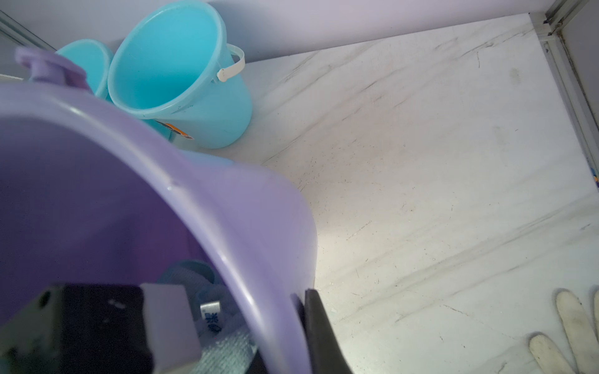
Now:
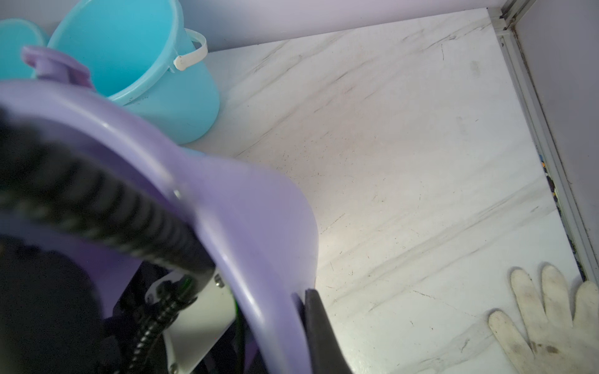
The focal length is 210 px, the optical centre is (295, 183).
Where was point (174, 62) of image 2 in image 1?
[217, 74]
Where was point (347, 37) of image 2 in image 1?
[377, 47]
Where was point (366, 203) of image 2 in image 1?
[394, 212]
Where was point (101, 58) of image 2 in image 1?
[152, 71]
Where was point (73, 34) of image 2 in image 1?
[131, 50]
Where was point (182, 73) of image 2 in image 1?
[223, 84]
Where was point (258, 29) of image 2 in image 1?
[290, 41]
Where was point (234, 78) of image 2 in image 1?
[266, 87]
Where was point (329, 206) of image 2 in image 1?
[356, 213]
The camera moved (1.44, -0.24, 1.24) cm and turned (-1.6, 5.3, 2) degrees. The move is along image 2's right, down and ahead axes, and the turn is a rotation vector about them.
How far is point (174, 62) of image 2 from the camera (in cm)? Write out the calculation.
In image 1: (217, 74)
Lens distortion: small, but non-square pixels can throw off triangulation
Depth ≈ 28.5 cm
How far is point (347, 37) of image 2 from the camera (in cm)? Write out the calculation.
In image 1: (377, 47)
Lens distortion: small, but non-square pixels can throw off triangulation
Depth ≈ 46.4 cm
